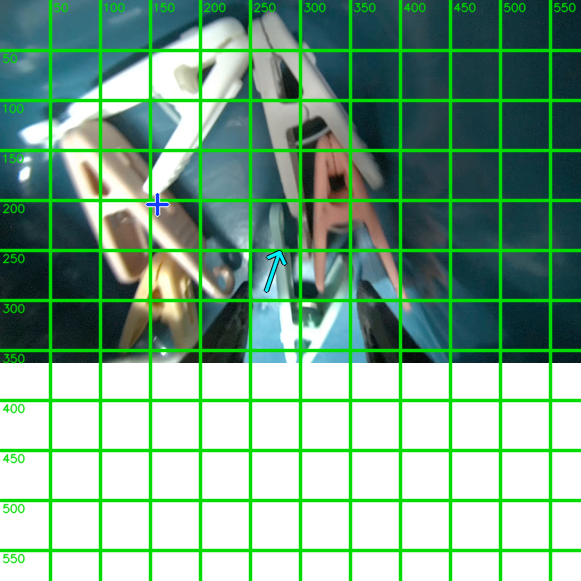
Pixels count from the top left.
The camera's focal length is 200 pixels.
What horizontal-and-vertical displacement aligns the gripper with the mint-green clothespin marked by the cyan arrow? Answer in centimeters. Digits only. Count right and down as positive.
(-0.9, -2.7)
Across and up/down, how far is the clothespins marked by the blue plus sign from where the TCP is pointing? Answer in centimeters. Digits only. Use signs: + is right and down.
(-5.3, -4.6)
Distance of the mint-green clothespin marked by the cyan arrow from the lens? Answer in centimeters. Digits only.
8.1
